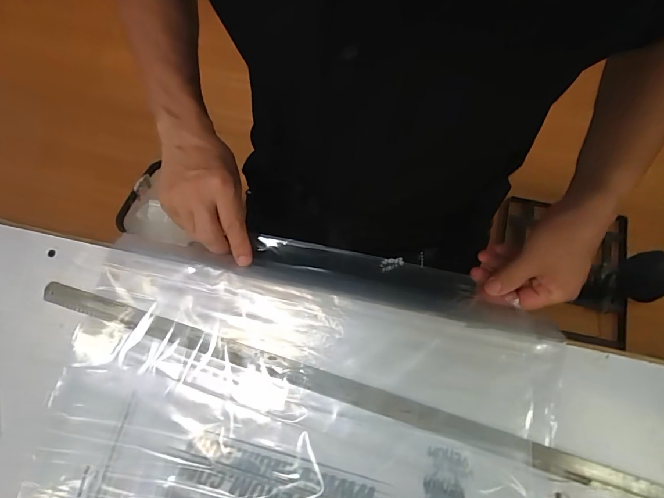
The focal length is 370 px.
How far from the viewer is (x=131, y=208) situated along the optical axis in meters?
0.928

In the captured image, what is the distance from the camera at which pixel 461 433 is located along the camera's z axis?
0.324m

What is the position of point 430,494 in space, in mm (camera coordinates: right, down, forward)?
(85, 211, 315)

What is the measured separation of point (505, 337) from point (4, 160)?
2.234 meters

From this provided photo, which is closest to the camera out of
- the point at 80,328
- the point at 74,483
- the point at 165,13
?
the point at 74,483

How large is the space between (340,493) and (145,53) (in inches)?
18.40

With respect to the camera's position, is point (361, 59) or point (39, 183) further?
point (39, 183)

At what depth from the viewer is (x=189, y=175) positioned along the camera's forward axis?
0.360m

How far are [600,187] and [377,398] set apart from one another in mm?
279

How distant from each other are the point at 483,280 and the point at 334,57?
1.031 feet

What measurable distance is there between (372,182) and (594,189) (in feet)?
0.779

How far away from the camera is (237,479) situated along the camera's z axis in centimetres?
32.4

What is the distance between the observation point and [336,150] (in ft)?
1.587

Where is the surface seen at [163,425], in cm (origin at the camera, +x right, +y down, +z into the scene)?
(-15.4, 16.2, 33.8)

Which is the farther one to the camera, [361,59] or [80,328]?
[361,59]

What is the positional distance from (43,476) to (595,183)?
56.0 centimetres

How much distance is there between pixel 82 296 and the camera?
1.231 feet

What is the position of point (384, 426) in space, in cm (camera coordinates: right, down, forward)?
(4.7, 15.8, 32.7)

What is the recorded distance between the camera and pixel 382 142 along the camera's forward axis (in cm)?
48.6

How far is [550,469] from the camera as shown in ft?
1.035

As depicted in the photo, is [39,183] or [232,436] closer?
[232,436]

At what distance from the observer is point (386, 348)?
35.0cm

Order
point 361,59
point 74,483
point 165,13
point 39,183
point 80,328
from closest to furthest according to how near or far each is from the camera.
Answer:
point 74,483
point 80,328
point 165,13
point 361,59
point 39,183
